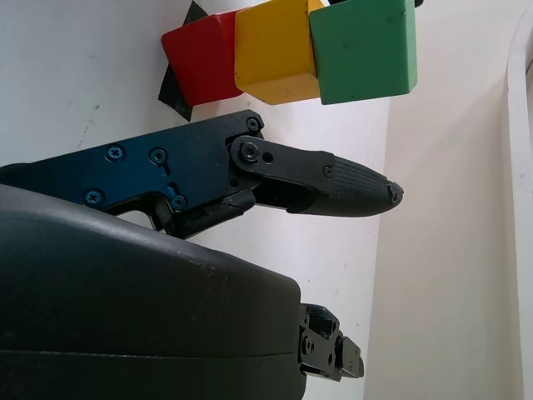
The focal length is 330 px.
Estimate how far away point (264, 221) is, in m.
0.30
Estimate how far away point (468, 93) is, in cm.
67.9
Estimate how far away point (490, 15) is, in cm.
71.7
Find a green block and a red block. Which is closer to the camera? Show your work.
Green block: pixel (363, 37), depth ≈ 16.0 cm
Red block: pixel (201, 47), depth ≈ 18.9 cm
Compare the depths: 16.0 < 18.9
Answer: green block
